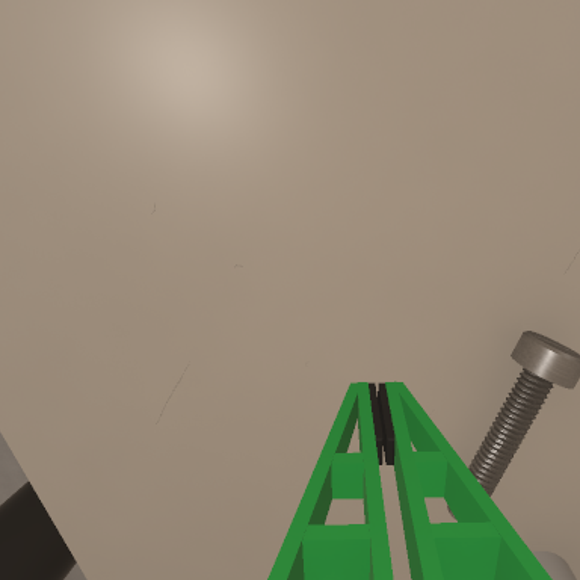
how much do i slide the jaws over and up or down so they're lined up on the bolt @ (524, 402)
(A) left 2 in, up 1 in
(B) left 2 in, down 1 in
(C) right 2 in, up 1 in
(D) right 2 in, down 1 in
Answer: (D) right 2 in, down 1 in
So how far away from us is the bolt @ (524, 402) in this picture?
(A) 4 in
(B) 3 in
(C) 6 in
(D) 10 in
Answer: (C) 6 in
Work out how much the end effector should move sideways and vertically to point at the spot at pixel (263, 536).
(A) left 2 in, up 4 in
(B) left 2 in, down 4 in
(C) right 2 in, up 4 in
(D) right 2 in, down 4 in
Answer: (B) left 2 in, down 4 in
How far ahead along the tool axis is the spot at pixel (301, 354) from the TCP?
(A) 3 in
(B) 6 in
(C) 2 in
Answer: (C) 2 in
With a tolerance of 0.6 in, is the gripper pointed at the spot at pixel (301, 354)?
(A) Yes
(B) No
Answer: (B) No
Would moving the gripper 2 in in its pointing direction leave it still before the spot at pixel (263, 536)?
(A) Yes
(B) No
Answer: (B) No
